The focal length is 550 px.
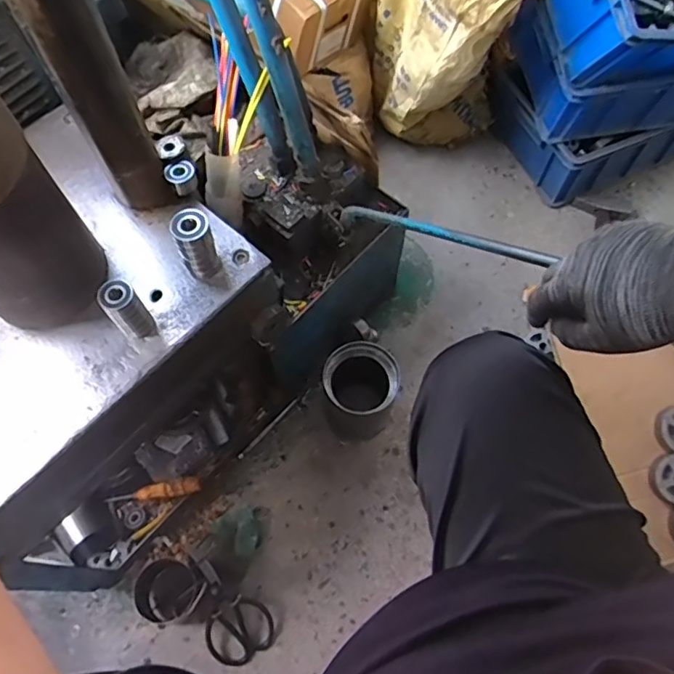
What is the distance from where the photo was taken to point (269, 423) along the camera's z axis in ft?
3.351

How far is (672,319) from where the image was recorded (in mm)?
362

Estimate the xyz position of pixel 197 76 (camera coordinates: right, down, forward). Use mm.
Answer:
(-207, -387, 826)

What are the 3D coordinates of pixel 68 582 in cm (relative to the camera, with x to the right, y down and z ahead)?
(-36.5, 33.5, 75.6)

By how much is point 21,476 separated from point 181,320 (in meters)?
0.217

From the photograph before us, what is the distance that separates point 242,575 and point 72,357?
1.640 ft

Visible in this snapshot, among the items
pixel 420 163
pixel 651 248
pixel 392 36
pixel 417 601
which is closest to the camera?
pixel 651 248

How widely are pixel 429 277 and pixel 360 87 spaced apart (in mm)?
429

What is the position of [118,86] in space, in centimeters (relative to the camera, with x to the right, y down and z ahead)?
(-21.4, -24.5, 54.5)

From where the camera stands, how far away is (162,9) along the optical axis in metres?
0.886

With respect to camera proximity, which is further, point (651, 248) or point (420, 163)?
point (420, 163)

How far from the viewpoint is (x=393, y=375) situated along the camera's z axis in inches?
35.69

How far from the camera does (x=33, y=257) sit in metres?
0.493

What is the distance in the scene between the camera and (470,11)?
85.5 centimetres

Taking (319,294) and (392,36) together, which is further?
(392,36)

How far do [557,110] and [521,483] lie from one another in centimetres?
83.9

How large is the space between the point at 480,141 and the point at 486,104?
8.2 cm

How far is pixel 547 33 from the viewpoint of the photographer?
1028 millimetres

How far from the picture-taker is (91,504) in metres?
0.932

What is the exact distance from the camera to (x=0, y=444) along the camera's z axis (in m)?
0.557

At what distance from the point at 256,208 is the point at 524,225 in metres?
0.718

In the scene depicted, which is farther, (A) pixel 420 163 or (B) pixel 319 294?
(A) pixel 420 163

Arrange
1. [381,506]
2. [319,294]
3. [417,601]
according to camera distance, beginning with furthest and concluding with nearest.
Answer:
1. [381,506]
2. [319,294]
3. [417,601]
